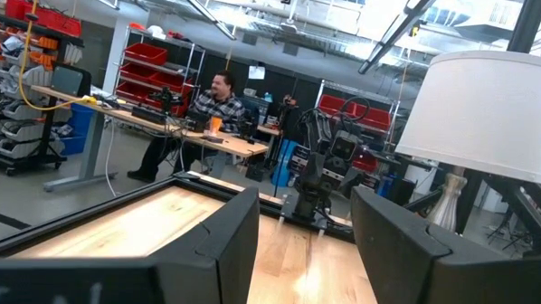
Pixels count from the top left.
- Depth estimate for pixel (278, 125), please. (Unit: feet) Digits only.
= 14.6
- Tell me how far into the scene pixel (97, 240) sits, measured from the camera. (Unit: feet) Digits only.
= 1.6
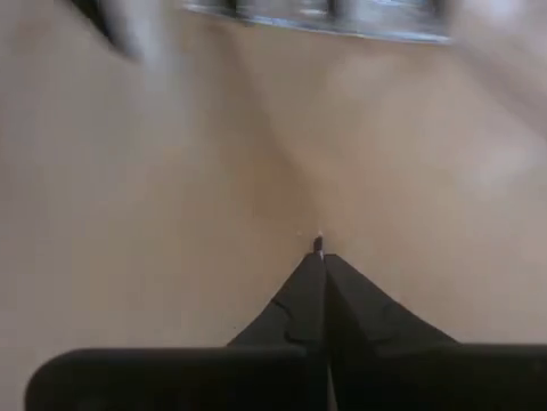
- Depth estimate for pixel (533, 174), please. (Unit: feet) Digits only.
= 0.5
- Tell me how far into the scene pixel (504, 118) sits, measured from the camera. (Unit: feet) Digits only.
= 0.5
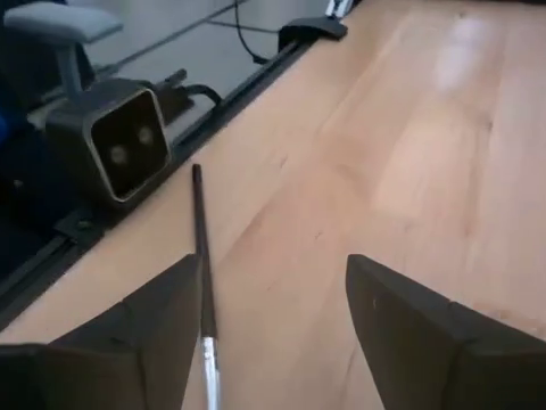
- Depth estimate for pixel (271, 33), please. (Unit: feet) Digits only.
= 1.2
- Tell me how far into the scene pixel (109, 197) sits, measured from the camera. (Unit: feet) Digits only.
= 0.6
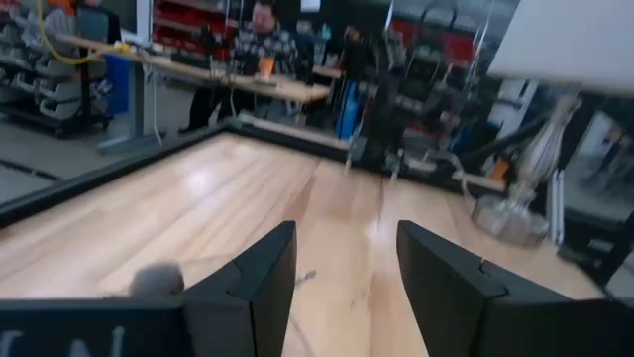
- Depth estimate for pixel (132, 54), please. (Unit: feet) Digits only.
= 7.3
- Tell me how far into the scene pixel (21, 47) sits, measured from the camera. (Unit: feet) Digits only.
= 8.3
